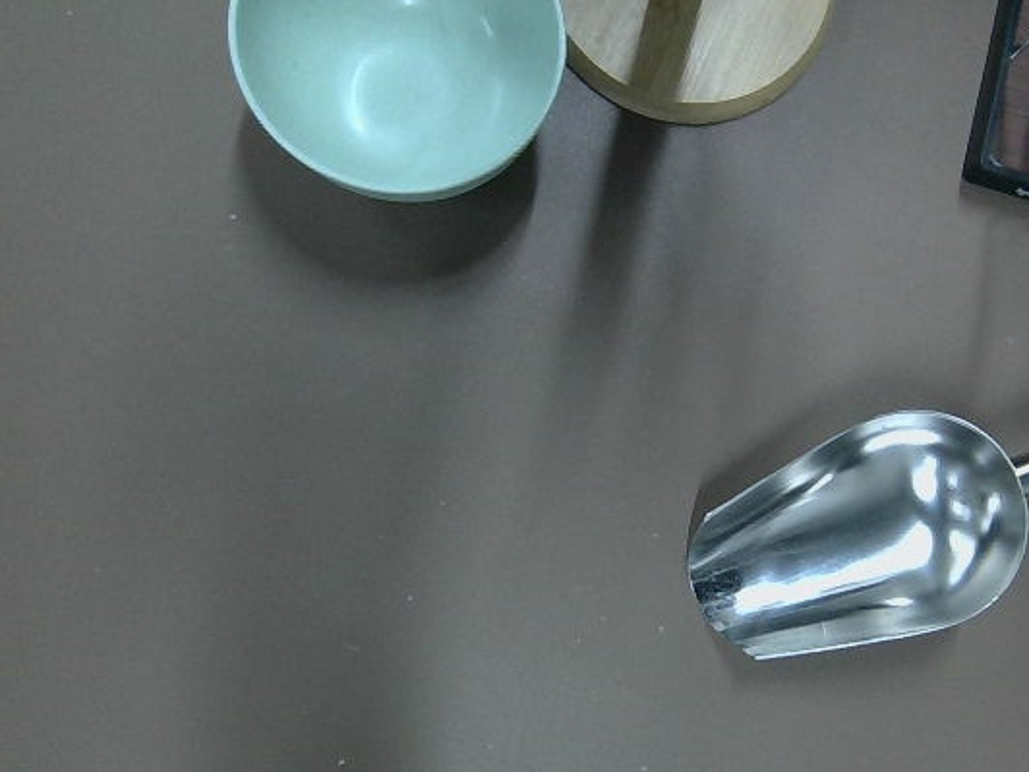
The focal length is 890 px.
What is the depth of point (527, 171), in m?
0.421
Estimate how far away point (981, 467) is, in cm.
39.7
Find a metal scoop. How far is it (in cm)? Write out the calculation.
Location: (886, 534)
Endpoints: (932, 412), (977, 612)
Size in the image = √((977 - 932)² + (612 - 412)²) = 205 px
Actual size ≈ 9.1 cm
Depth = focal length · actual size / size in the image = 890 · 9.1 / 205 = 39.5 cm
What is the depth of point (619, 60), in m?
0.420
